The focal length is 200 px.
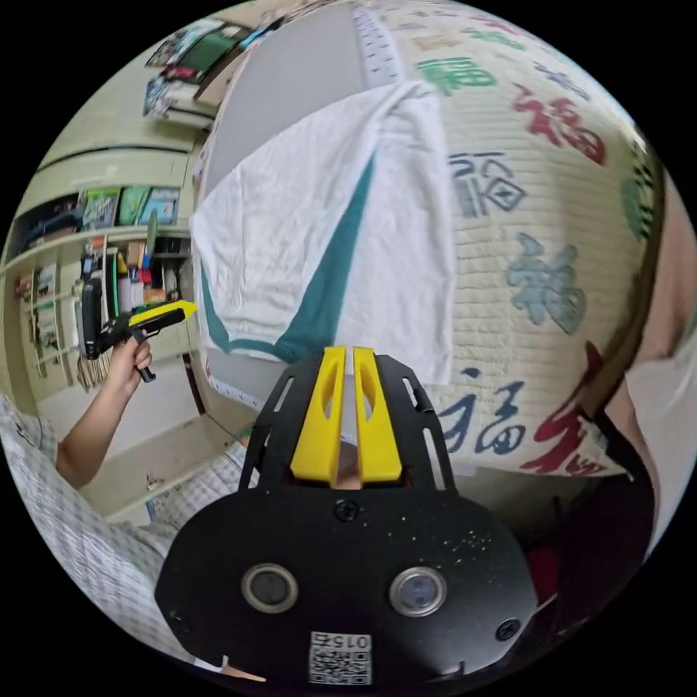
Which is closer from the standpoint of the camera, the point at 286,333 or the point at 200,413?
the point at 286,333

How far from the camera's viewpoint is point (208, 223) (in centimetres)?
44.2

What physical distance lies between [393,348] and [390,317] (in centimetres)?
4.2

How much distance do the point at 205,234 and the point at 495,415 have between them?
79.0cm

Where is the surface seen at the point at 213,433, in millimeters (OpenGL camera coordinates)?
(-2015, -1126, -2511)

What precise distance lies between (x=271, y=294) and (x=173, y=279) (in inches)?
129.48

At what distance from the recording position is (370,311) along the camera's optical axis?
0.271 m

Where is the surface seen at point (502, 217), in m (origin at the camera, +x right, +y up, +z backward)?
(0.176, 0.160, -0.165)

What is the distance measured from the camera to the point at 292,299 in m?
0.327

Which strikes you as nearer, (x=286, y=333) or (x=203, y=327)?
(x=286, y=333)

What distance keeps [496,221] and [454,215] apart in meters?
0.052

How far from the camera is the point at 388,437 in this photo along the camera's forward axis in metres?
0.070

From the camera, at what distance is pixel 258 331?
0.397m

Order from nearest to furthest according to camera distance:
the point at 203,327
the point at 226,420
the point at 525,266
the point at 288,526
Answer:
the point at 288,526 → the point at 525,266 → the point at 203,327 → the point at 226,420

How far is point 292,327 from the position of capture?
1.116 feet

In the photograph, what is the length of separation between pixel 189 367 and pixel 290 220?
347.8cm

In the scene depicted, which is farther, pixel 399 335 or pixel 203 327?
pixel 203 327

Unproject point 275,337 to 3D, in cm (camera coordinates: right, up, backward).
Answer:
(-14.1, 3.6, -37.0)

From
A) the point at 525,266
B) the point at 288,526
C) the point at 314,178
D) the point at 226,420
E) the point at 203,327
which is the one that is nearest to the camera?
the point at 288,526

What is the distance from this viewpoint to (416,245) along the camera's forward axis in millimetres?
223

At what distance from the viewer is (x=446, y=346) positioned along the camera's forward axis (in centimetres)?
24.8

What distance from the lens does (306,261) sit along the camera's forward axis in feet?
0.966

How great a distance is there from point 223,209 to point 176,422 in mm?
3759
